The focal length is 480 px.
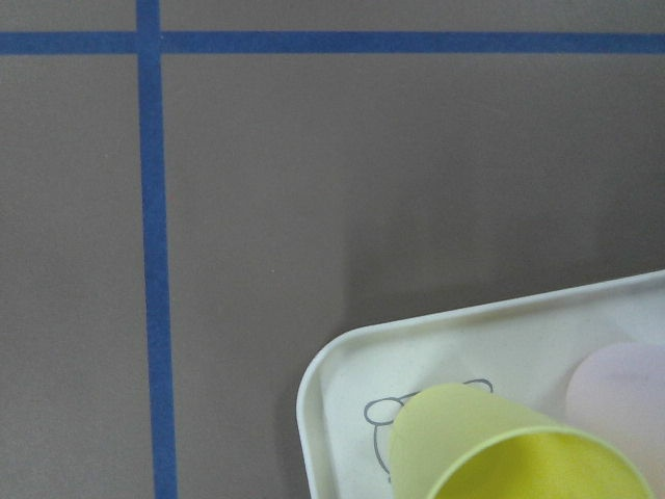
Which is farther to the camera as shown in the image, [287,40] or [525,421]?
[287,40]

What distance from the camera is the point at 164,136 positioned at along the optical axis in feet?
0.688

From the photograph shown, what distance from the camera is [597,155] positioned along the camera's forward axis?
228 millimetres

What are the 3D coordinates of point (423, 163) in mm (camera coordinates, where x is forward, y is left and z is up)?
(220, -41, 40)

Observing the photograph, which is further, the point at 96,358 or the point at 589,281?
the point at 589,281

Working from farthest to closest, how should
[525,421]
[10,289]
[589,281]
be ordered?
[589,281] > [10,289] > [525,421]

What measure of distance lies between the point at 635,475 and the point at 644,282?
105mm

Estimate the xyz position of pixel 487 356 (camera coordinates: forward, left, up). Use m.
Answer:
(0.222, -0.071, -0.048)

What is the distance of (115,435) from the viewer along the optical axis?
8.23 inches

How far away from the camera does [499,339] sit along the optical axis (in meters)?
0.223

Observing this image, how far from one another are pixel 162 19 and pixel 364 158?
0.106 meters

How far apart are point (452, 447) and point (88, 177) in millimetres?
180

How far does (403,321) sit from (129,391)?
0.123m

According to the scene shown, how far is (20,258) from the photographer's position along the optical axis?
0.672 feet

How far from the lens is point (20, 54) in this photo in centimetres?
20.4

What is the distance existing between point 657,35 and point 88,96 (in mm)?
263

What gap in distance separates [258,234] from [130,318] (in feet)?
0.216

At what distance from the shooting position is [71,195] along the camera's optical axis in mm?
206

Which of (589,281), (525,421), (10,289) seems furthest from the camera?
(589,281)

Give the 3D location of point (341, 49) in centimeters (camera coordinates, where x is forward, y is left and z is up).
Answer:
(21.6, -0.4, 9.1)

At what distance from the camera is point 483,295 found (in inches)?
8.80

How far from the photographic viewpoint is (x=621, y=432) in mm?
182

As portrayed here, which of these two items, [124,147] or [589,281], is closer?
[124,147]
